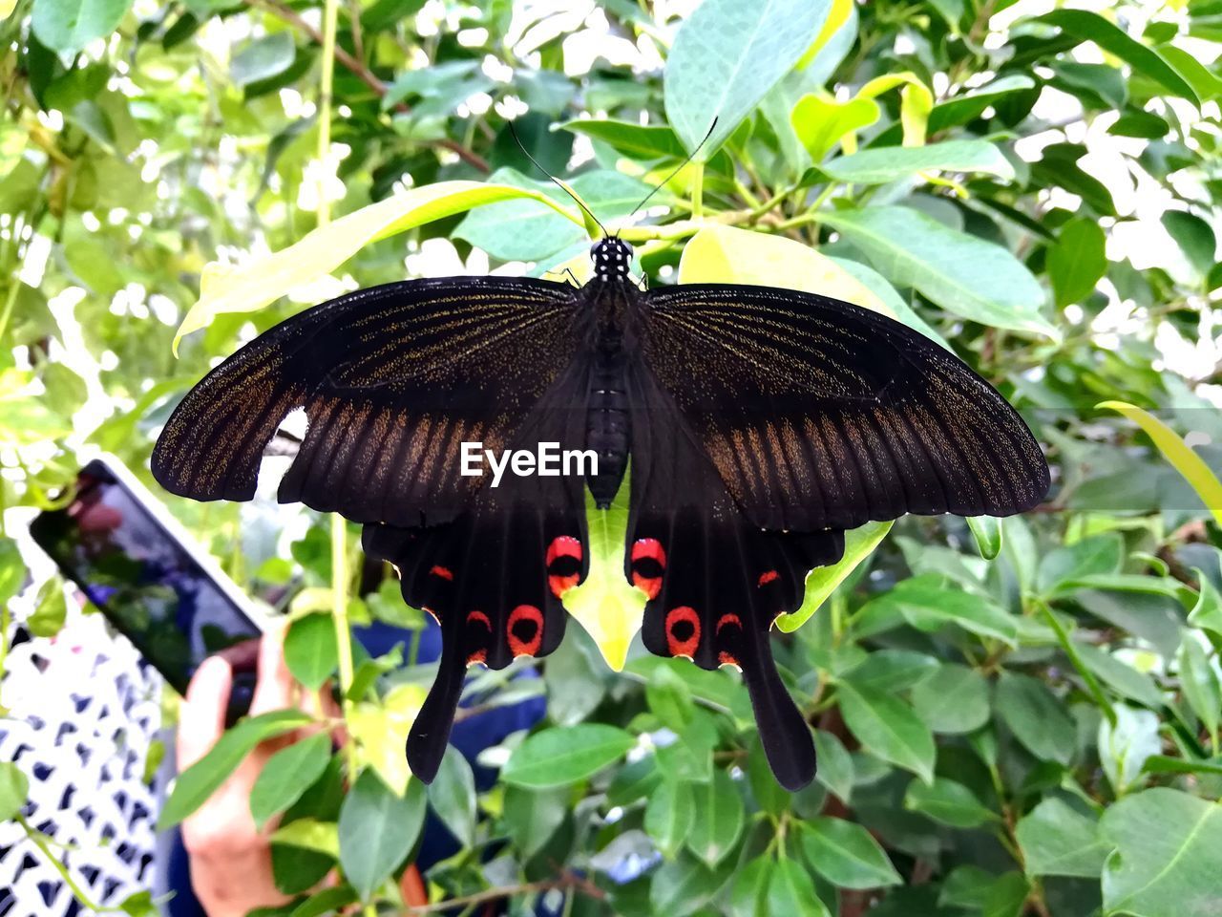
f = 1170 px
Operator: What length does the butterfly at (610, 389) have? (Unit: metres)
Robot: Around 0.121 m
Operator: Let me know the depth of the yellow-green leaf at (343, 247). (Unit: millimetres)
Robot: Around 133 mm
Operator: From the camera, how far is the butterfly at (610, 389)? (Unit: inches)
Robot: Around 6.7 in
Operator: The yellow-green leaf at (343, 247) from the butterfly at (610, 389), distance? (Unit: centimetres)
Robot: Around 4.9 cm
